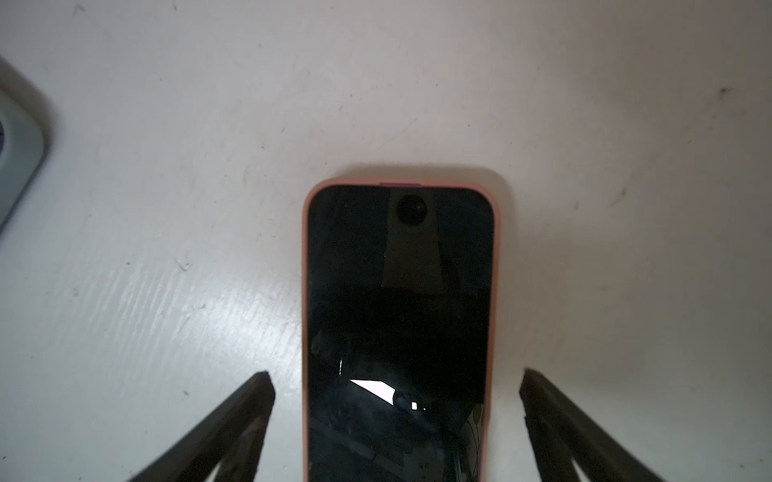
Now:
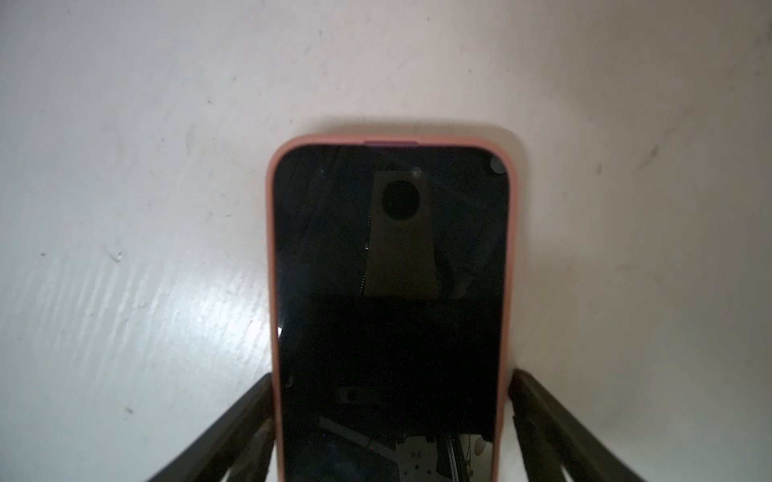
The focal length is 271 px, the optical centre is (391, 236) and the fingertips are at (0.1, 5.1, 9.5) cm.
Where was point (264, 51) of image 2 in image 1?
[307, 109]
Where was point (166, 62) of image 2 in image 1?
[231, 117]
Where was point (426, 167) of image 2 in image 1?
[431, 190]
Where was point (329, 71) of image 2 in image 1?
[357, 124]
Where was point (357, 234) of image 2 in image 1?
[376, 245]
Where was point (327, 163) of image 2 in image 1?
[352, 195]
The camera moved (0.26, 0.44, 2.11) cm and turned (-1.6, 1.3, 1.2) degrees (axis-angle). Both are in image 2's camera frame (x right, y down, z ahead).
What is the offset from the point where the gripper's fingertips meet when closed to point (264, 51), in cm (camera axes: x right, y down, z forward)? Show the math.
Same point in image 1: (307, 109)
Lens distortion: small
Corrected for the turn = (307, 109) rotated by (1.6, -1.3, -1.2) degrees = (296, 101)
Parallax in y = 101 - 51 = 50 px
Pixels from centre = 101 - 236 = -135 px
Depth = (focal length · move down - pixels from centre · move ahead) / parallax = (271 · 0.44 - (-135) · 2.11) / 50 = (119.24 - (-284.85)) / 50 = 404.09 / 50 = 8.1 cm
Right of the camera ≈ -3.8 cm
Down from the camera ≈ -5.2 cm
Offset = (right, down, depth) - fingertips = (-3.8, -5.2, 8.1) - (0.1, 5.1, 9.5) = (-3.9, -10.3, -1.4) cm
Between the fingers? no
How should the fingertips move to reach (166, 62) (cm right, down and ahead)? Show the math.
Same point in image 1: (231, 117)
Lens distortion: small
Corrected for the turn = (231, 117) rotated by (1.6, -1.3, -1.2) degrees = (218, 110)
Parallax in x = 218 - 166 = 52 px
Pixels from centre = 218 - 391 = -173 px
Depth = (focal length · move right - pixels from centre · move ahead) / parallax = (271 · 0.26 - (-173) · 2.11) / 52 = (70.46 - (-365.03)) / 52 = 435.49 / 52 = 8.4 cm
Right of the camera ≈ -7.0 cm
Down from the camera ≈ -5.0 cm
Offset = (right, down, depth) - fingertips = (-7.0, -5.0, 8.4) - (0.1, 5.1, 9.5) = (-7.1, -10.1, -1.1) cm
Between the fingers? no
